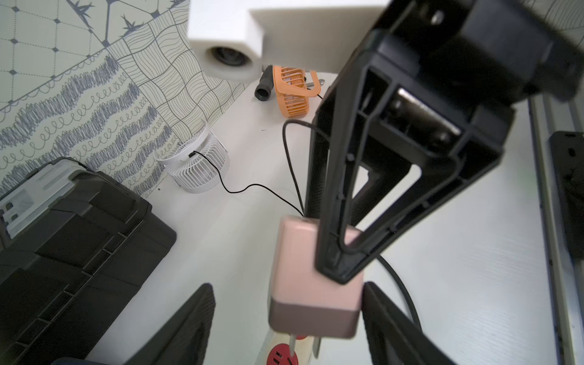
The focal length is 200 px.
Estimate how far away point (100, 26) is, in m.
0.395
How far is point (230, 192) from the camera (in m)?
0.427
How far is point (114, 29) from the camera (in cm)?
41.3
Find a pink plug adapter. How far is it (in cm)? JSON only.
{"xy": [315, 307], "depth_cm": 8.5}
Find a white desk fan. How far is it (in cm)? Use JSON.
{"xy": [189, 169], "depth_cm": 42.2}
